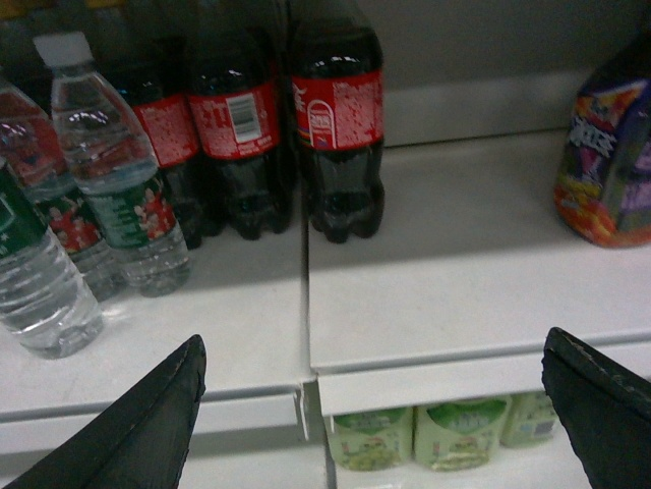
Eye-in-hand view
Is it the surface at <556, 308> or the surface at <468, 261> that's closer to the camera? The surface at <556, 308> is nearer the lens.
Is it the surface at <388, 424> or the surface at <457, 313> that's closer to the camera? The surface at <457, 313> is nearer the lens.
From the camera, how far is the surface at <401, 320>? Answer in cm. 33 cm, roughly.
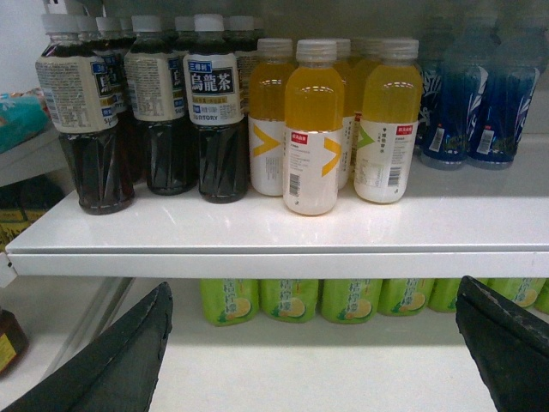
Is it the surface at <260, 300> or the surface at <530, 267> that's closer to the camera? The surface at <530, 267> is nearer the lens.
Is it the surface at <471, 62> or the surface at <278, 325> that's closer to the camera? The surface at <471, 62> is nearer the lens.
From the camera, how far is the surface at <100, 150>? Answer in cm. 38 cm, roughly.
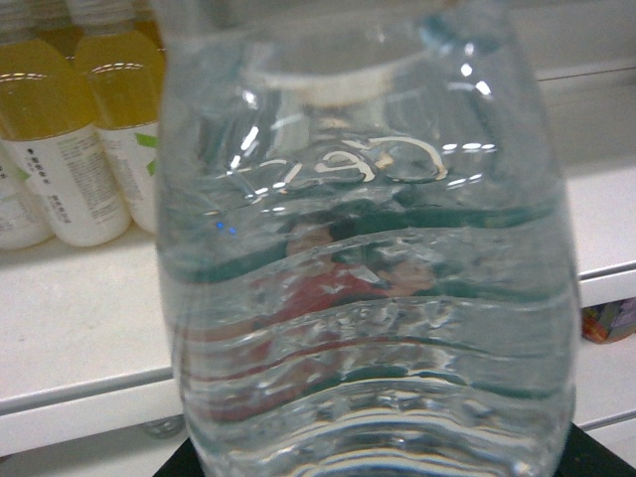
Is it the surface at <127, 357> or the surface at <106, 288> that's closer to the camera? The surface at <127, 357> is nearer the lens.
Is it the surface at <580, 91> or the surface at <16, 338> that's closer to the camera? The surface at <16, 338> is nearer the lens.
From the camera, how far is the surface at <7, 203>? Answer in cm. 32 cm, roughly.
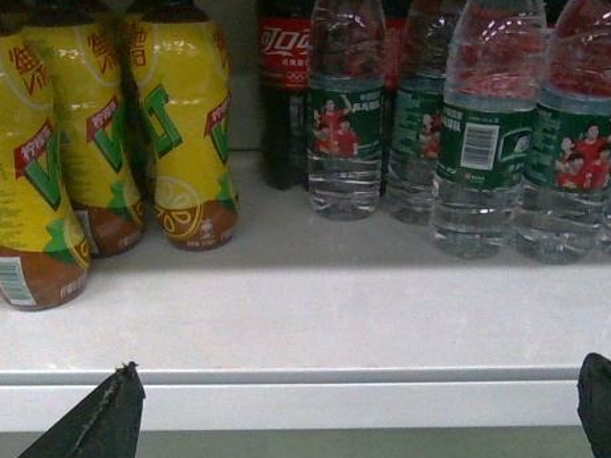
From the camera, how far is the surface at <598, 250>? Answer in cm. 42 cm, roughly.
